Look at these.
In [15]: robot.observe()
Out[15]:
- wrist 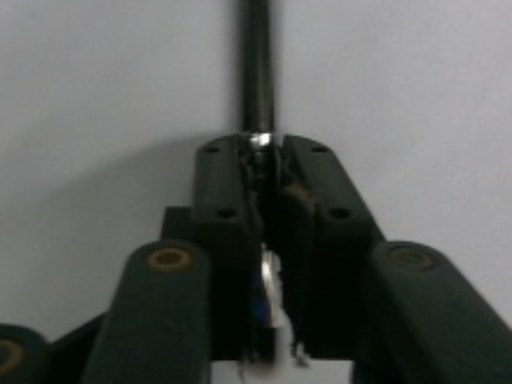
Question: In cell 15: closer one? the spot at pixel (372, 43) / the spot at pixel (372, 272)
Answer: the spot at pixel (372, 272)

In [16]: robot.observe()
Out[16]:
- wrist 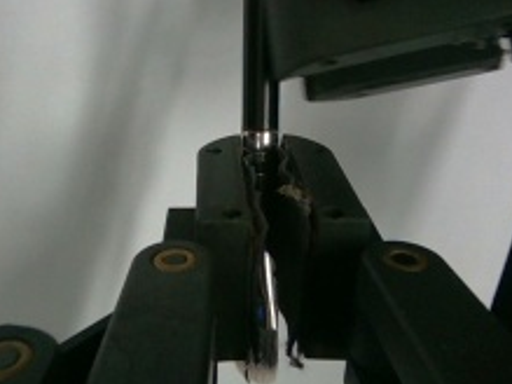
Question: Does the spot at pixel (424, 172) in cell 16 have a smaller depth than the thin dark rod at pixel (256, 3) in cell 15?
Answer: no

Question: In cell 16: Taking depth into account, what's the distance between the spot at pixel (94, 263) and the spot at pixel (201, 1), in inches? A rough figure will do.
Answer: roughly 4 inches

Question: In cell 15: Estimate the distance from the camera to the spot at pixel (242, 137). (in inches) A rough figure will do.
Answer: roughly 4 inches

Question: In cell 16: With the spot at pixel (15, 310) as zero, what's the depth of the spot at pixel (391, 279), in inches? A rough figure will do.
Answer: roughly -4 inches

